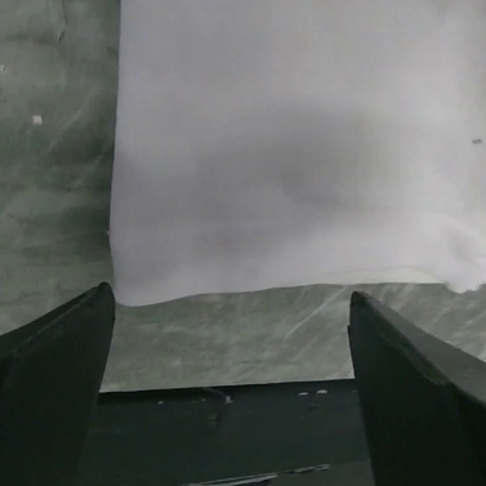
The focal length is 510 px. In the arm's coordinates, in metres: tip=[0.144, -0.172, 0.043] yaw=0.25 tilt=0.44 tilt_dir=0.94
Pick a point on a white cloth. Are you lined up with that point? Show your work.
White cloth: at (342, 96)
Where the gripper would land: (196, 229)
Gap right in the picture ≈ 0.050 m
Gap up in the picture ≈ 0.044 m
Picture right, in the arm's axes = (cos(yaw), sin(yaw)) = (cos(0.25), sin(0.25)) = (0.969, 0.247)
Picture up, in the arm's axes = (-sin(yaw), cos(yaw)) = (-0.247, 0.969)
Move = gap right * picture right + gap up * picture up = 0.050 * (0.969, 0.247) + 0.044 * (-0.247, 0.969) = (0.038, 0.055) m
Target = tip + move = (0.144, -0.172) + (0.038, 0.055) = (0.182, -0.117) m
Length of the move = sqrt(0.038^2 + 0.055^2) = 0.067 m
Lined up (within 0.02 m)? 0.067 >= 0.02, so no
